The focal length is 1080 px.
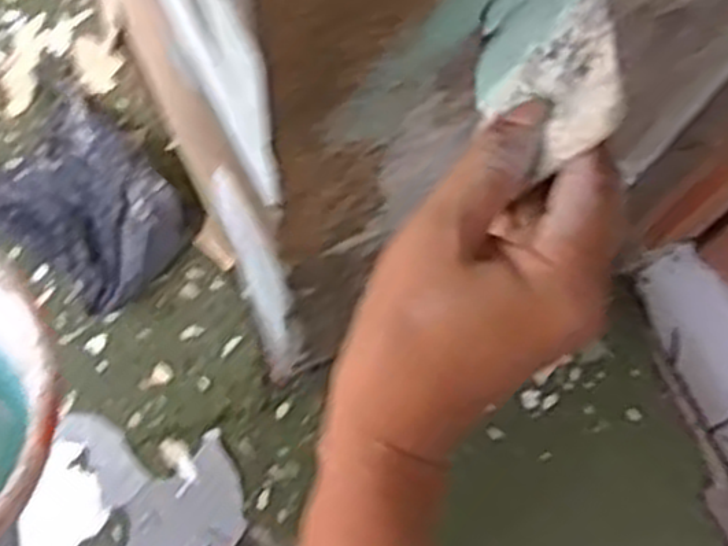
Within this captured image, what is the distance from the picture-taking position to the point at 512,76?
0.42m

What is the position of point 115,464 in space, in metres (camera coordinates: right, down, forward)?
(-0.316, 0.242, 1.369)

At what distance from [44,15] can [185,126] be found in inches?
11.18

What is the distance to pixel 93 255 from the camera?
1399mm

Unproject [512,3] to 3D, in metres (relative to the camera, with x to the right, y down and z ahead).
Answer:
(0.061, -0.111, 0.440)

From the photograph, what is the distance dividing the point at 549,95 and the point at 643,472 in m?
1.05

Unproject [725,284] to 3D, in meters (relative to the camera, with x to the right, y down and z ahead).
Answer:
(0.502, 0.015, 1.519)

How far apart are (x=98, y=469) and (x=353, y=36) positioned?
3.189 ft

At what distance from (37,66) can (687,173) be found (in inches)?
35.59

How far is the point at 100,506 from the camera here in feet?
4.45

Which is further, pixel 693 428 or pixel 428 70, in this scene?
pixel 693 428

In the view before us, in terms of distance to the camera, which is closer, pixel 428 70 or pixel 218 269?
pixel 428 70

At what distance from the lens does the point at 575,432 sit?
1365 mm

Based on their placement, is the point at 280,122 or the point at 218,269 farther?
the point at 218,269

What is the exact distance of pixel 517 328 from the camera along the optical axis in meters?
0.37

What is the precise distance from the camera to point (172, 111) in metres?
1.47

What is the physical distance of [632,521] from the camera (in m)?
1.35

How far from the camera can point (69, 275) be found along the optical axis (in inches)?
55.54

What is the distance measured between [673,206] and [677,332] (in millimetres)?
284

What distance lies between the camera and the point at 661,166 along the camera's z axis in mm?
1171

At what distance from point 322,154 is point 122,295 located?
76.2 cm
